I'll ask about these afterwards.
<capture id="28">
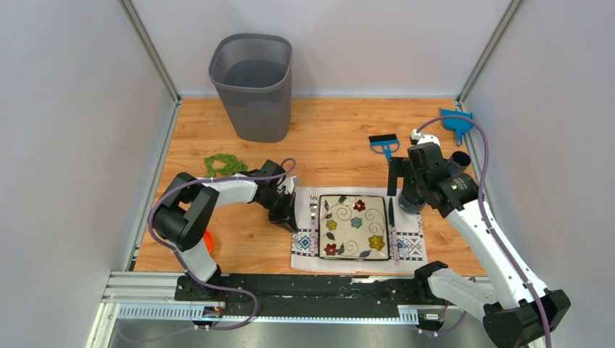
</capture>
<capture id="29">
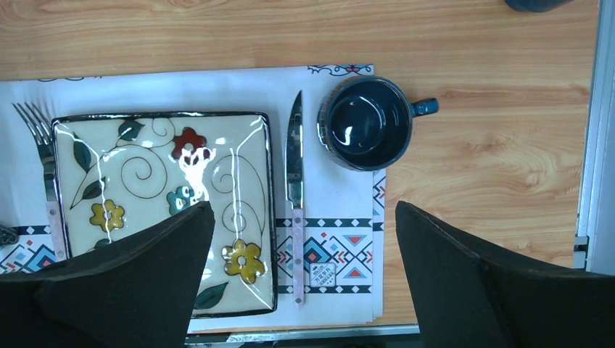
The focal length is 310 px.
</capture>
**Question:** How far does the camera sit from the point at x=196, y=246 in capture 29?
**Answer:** 12.8 centimetres.

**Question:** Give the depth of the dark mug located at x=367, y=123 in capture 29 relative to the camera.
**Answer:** 30.5 centimetres.

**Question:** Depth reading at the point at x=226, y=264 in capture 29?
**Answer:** 32.7 centimetres.

